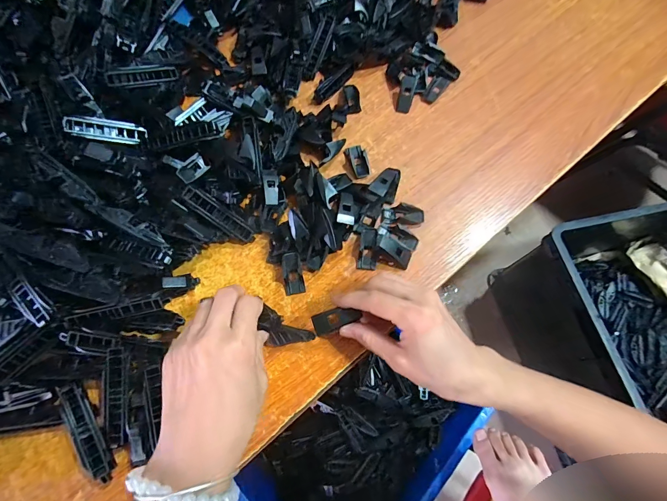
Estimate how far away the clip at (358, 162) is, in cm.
37.1
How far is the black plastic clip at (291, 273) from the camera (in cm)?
32.5
